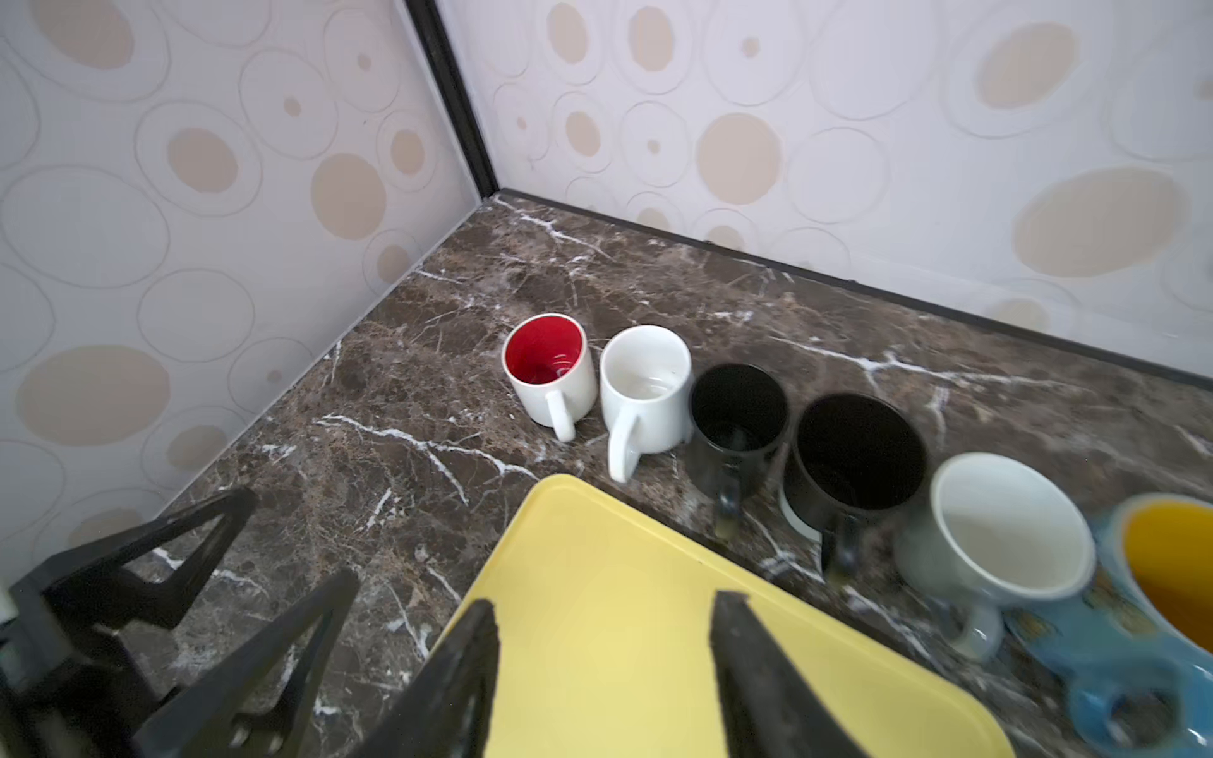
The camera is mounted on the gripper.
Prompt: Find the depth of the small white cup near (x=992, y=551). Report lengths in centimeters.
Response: About 28.3 cm.

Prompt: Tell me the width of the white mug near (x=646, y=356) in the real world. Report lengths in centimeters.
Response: About 7.4 cm.

